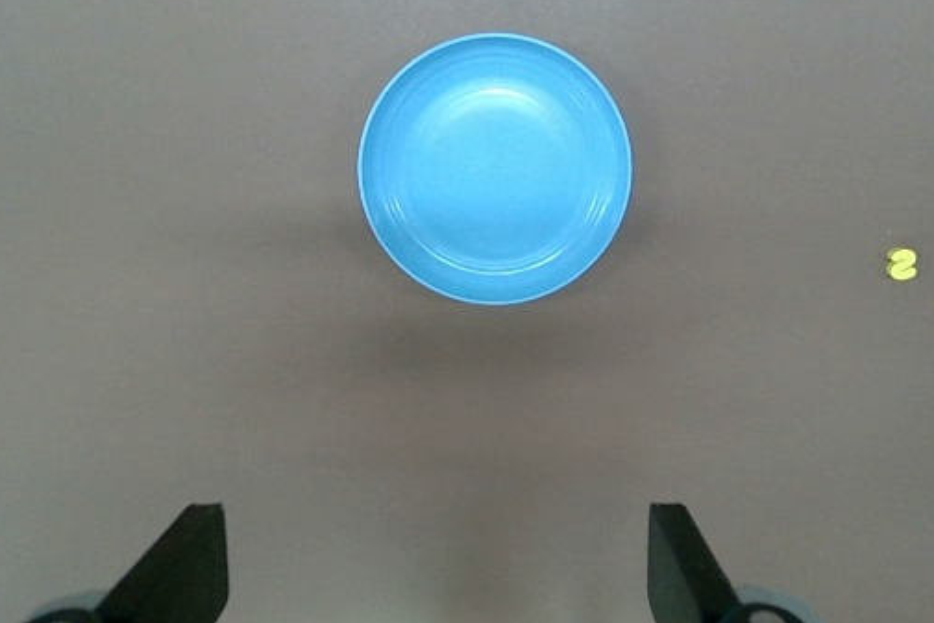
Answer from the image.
Query: What does the blue plate @ <492, 146> measure across?
Result: Roughly 7.7 inches
Query: How far off is the blue plate @ <492, 146> from whoever took this picture?
Result: Roughly 20.8 inches
